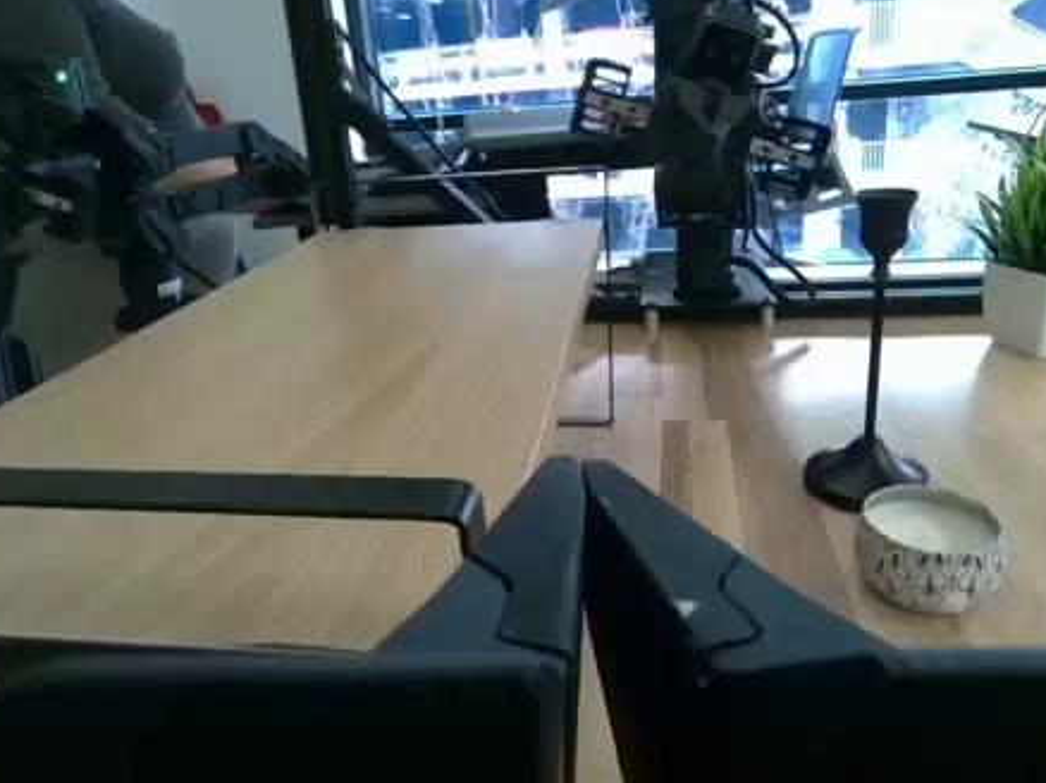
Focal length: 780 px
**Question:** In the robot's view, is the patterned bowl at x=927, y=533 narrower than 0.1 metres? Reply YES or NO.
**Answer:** YES

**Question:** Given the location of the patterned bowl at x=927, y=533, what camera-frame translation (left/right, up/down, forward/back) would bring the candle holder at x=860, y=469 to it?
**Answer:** right 0.001 metres; down 0.020 metres; back 0.069 metres

